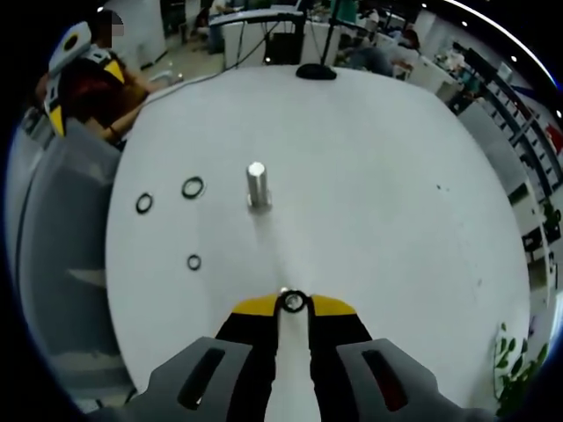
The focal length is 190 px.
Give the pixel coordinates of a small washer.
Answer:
(295, 303)

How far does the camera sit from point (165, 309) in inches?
6.33

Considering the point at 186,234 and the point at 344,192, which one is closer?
the point at 186,234

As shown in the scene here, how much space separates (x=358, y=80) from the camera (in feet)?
1.394

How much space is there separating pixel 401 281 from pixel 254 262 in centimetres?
18.6

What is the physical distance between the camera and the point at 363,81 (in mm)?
430

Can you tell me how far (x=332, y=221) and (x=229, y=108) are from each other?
280mm

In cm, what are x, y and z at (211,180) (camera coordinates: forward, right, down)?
(23.4, -10.2, -4.6)

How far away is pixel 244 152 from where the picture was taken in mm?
258

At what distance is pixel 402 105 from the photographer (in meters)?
0.397

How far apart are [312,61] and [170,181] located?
7.069 feet

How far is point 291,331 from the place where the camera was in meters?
0.169

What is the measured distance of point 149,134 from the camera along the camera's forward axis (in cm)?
26.7

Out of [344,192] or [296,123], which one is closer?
[344,192]

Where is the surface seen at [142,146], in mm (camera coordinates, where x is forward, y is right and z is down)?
(254, -273, -129)

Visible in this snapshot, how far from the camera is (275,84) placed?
0.355 m

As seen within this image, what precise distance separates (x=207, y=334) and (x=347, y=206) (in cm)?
22.9

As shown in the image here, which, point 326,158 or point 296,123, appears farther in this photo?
point 296,123
